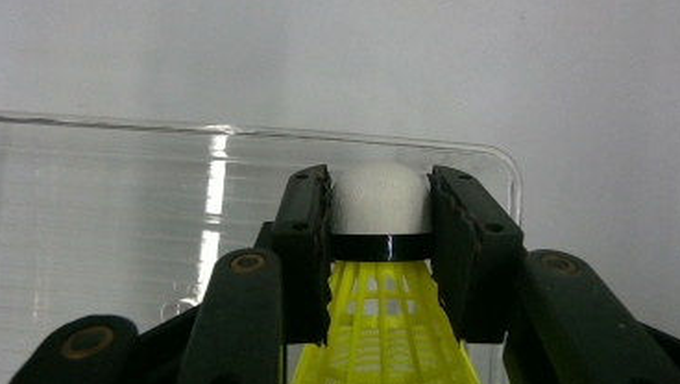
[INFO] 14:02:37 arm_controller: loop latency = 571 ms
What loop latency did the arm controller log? The arm controller logged a loop latency of 571 ms.
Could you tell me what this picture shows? A black two-fingered gripper holds a yellow shuttlecock with a white tip over a clear plastic tray or container on a pale surface.
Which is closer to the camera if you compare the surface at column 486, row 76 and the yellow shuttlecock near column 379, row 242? yellow shuttlecock near column 379, row 242
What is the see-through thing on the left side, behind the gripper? A clear plastic tray or container
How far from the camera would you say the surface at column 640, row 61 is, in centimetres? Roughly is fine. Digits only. 18
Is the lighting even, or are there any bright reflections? The light is mostly soft and dim, with a bright streak of glare on the clear plastic at the left.
